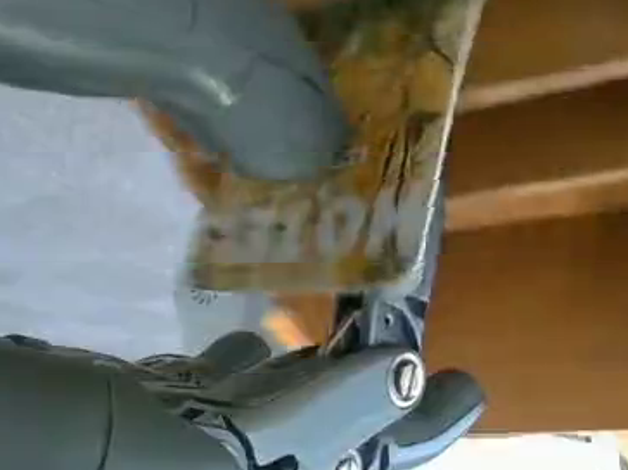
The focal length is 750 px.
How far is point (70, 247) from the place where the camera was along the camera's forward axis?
282.7cm

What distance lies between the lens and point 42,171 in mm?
2186

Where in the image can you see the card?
(358, 147)

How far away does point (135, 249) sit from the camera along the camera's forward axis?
111.60 inches

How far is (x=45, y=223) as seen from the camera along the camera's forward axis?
2596 millimetres

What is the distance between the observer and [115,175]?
220.7 centimetres
